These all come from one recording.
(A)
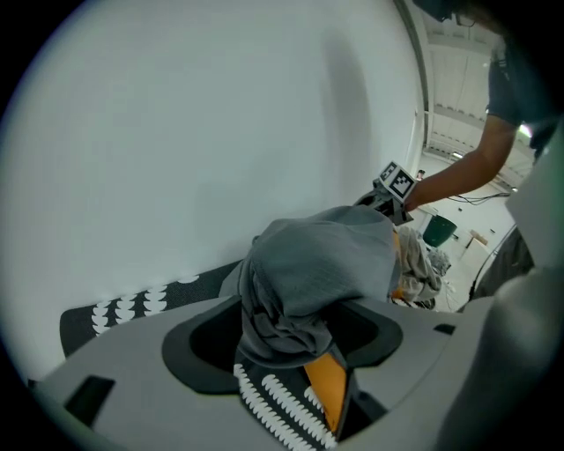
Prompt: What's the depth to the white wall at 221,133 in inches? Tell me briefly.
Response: 8.5 inches, roughly.

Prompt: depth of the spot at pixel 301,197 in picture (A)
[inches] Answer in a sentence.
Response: Its depth is about 15.5 inches.

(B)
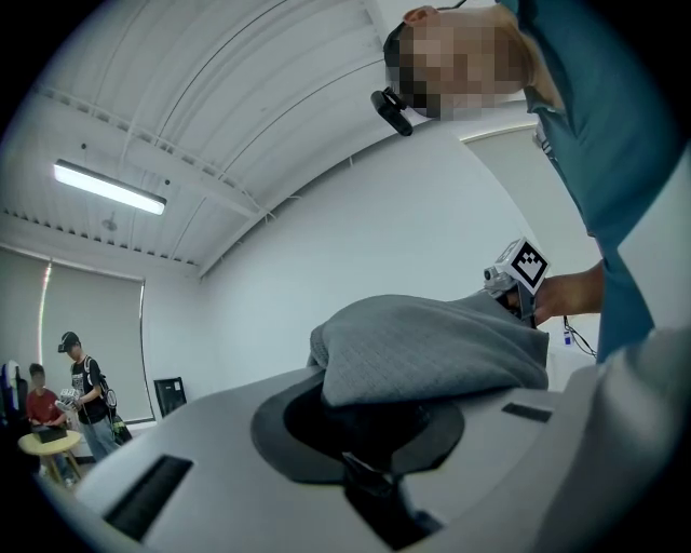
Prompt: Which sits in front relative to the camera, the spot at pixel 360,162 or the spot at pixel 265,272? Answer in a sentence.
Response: It looks like the spot at pixel 360,162 is nearer.

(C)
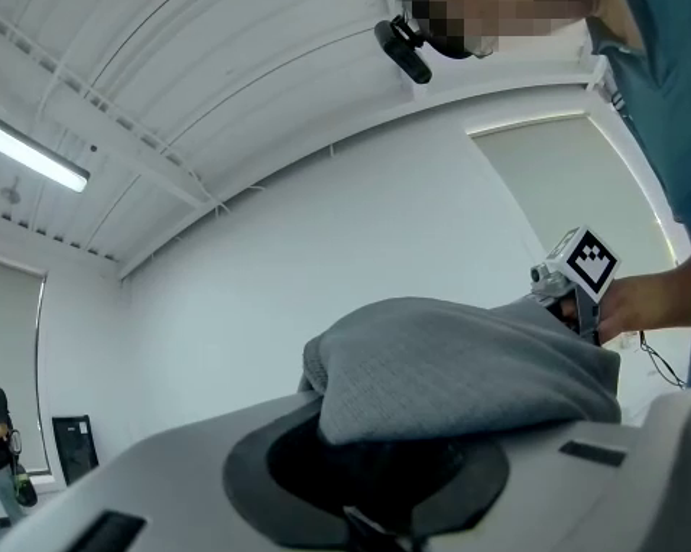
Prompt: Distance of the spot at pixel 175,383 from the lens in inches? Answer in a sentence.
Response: I'd estimate 62.2 inches.

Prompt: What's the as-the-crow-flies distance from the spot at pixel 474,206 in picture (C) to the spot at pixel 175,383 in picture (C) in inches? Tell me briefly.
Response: approx 106.8 inches

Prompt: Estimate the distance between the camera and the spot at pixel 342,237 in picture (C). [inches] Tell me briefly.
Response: Estimated at 53.4 inches.

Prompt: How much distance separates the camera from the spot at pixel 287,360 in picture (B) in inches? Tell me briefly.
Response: Depth: 54.9 inches.

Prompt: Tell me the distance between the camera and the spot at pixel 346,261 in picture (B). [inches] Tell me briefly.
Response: Somewhere near 49.4 inches.

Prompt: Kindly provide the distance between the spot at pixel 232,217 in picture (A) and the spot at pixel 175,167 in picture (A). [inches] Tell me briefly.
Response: Around 6.3 inches, point to point.

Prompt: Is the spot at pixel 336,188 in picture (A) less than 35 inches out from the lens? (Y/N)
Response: Y

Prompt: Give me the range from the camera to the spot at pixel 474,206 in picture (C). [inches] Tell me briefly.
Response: Looks like 44.3 inches.

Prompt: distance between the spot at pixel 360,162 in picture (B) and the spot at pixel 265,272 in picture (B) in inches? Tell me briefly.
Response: About 58.5 inches, straight-line.

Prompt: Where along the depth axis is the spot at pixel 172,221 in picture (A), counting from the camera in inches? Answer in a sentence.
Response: Its depth is about 9.0 inches.

